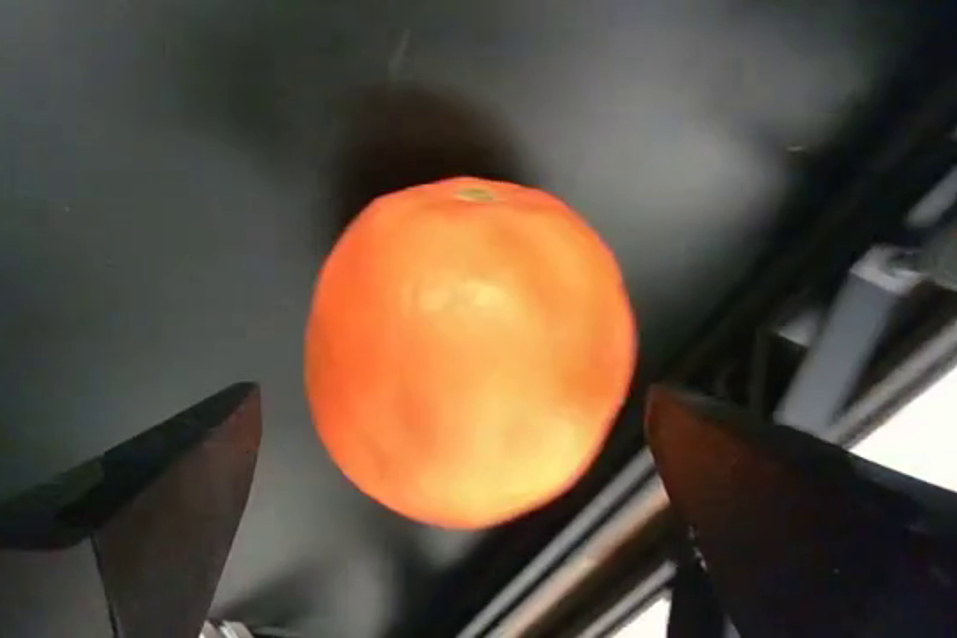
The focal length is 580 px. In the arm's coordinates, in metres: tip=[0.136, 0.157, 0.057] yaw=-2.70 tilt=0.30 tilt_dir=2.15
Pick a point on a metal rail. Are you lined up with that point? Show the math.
Metal rail: pixel (842, 357)
Spot straight below the gripper: (467, 415)
Error right in the image ≈ 0.119 m
Error up in the image ≈ -0.031 m (measured parallel to the ground, though from here the point appears above the landing spot)
Image right, in the arm's axes = (cos(yaw), sin(yaw)) = (cos(-2.70), sin(-2.70)) = (-0.904, -0.427)
Image up, in the arm's axes = (-sin(yaw), cos(yaw)) = (0.427, -0.904)
Move = error right · image right + error up · image up = 0.119 · (-0.904, -0.427) + (-0.031) · (0.427, -0.904) = (-0.121, -0.023) m
New position = tip + move = (0.136, 0.157) + (-0.121, -0.023) = (0.015, 0.134) m
Distance to move = √((-0.121)² + (-0.023)²) = 0.123 m
Lined up (within 0.02 m)? 0.123 ≥ 0.02, so no
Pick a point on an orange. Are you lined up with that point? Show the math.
Orange: pixel (470, 346)
Spot straight below the gripper: (467, 415)
Error right in the image ≈ 0.000 m
Error up in the image ≈ 0.014 m
Image right, in the arm's axes = (cos(yaw), sin(yaw)) = (cos(-2.70), sin(-2.70)) = (-0.904, -0.427)
Image up, in the arm's axes = (-sin(yaw), cos(yaw)) = (0.427, -0.904)
Move = error right · image right + error up · image up = 0.000 · (-0.904, -0.427) + 0.014 · (0.427, -0.904) = (0.006, -0.013) m
New position = tip + move = (0.136, 0.157) + (0.006, -0.013) = (0.142, 0.144) m
Distance to move = √(0.006² + (-0.013)²) = 0.014 m
Lined up (within 0.02 m)? 0.014 < 0.02, so yes
